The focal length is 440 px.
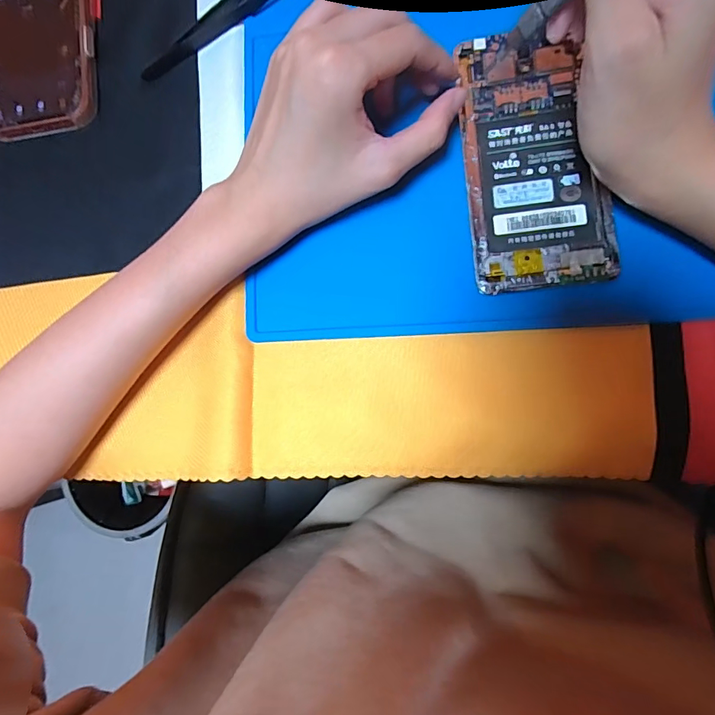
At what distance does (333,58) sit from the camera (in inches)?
7.04

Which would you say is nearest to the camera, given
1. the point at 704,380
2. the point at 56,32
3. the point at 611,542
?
the point at 704,380

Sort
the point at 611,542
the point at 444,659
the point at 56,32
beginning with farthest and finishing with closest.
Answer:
the point at 611,542 → the point at 56,32 → the point at 444,659

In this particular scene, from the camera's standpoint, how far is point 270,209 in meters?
0.221

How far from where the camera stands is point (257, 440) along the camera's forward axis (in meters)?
0.251

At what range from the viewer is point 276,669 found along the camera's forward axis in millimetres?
203

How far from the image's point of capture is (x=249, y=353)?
25.3 cm

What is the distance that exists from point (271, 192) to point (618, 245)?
6.94 inches

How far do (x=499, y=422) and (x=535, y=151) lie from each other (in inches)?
5.73

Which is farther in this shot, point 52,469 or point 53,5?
point 53,5

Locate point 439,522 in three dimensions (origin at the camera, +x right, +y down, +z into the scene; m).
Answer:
(0.062, 0.124, 0.330)

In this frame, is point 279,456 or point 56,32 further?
point 56,32

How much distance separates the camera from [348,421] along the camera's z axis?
24.7cm

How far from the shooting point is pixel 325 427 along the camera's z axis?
0.249 meters

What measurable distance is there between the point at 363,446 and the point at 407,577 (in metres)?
0.109

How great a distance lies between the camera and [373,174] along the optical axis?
8.43 inches

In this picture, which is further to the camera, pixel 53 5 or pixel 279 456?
pixel 53 5

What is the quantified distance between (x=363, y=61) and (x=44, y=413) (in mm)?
227

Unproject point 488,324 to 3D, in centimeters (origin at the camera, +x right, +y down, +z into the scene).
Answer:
(6.9, -1.8, 23.3)

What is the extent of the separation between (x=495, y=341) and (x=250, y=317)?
138 mm

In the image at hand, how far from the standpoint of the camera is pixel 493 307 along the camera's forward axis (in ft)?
0.764

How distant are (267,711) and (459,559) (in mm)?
175

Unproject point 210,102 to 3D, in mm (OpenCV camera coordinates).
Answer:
(-92, -160, 275)
